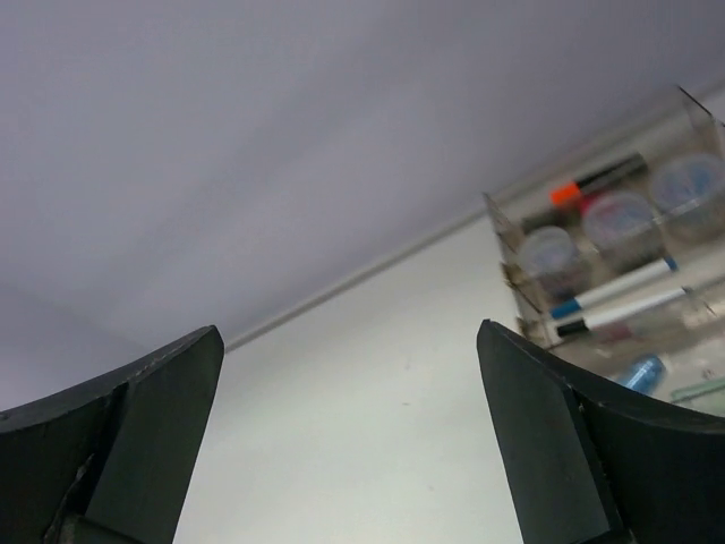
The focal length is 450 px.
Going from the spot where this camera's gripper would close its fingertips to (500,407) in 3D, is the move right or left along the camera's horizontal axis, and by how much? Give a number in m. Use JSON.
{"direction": "right", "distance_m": 0.043}

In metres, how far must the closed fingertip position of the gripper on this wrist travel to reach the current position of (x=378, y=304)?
0.509

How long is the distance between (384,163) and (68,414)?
1.877 ft

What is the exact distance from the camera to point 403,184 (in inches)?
25.16

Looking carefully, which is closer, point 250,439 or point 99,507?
point 99,507

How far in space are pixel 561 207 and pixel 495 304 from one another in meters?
0.129

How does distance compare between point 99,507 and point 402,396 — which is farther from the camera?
point 402,396

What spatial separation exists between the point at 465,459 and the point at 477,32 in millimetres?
446

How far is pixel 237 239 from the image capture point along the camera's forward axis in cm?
73.4

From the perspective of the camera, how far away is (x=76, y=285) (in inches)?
33.05

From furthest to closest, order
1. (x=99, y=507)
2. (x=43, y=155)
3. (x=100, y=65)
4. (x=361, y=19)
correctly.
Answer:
1. (x=43, y=155)
2. (x=100, y=65)
3. (x=361, y=19)
4. (x=99, y=507)

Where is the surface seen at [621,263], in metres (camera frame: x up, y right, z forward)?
(0.011, 0.239, 0.414)

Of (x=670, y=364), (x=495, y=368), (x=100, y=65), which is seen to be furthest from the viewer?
(x=100, y=65)

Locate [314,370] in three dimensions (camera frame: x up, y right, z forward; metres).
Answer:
(-0.143, -0.076, 0.676)

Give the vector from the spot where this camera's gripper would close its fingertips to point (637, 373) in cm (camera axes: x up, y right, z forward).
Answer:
(-6.2, 23.1, 21.9)

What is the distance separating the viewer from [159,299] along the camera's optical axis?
2.837ft

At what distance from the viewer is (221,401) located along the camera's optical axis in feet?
2.654

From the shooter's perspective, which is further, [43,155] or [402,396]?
[43,155]

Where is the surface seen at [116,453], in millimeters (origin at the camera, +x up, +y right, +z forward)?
(-35, -49, 87)

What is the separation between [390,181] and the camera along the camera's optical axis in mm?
638

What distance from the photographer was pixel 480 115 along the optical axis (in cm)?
55.3

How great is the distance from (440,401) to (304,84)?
1.315ft

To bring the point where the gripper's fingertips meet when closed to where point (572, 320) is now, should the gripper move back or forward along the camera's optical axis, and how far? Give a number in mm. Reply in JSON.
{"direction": "forward", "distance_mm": 274}

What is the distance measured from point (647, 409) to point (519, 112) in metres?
0.542

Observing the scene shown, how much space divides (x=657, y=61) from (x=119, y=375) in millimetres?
607

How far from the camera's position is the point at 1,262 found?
2.612 feet

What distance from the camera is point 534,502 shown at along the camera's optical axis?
102 mm
